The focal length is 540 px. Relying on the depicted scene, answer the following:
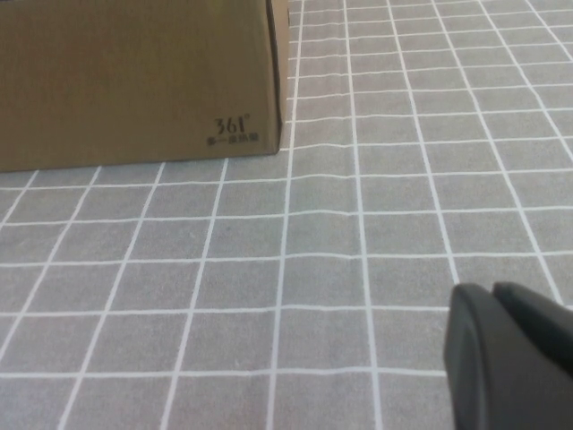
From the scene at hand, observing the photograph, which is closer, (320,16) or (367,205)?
(367,205)

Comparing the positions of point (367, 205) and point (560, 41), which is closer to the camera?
point (367, 205)

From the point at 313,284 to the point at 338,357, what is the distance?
0.164 ft

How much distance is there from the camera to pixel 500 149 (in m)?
0.385

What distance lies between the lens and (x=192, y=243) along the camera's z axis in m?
0.337

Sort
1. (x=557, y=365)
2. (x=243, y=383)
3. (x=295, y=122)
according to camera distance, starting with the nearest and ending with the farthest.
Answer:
(x=557, y=365)
(x=243, y=383)
(x=295, y=122)

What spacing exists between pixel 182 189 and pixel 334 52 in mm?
243

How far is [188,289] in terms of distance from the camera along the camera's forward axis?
307mm

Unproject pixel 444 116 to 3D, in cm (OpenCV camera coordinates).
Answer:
(12.9, -8.2, 42.4)

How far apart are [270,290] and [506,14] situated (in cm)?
43.8

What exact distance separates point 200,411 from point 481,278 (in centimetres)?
16.3

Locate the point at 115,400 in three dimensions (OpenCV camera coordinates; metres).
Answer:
(-0.077, 0.085, 0.257)

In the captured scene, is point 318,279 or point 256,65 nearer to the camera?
point 318,279

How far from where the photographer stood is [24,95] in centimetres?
37.0

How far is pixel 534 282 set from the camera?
0.290 metres

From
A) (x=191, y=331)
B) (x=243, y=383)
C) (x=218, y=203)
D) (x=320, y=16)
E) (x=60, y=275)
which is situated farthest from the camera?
(x=320, y=16)

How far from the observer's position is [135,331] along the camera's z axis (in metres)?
0.288

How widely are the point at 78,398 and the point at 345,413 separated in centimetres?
12.7

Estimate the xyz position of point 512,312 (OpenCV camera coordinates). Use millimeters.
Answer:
(41, 16, 94)

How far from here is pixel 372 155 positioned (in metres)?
0.392

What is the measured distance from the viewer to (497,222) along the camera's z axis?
328 millimetres

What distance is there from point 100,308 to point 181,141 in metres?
0.145

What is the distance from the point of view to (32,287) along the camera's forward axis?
1.049ft
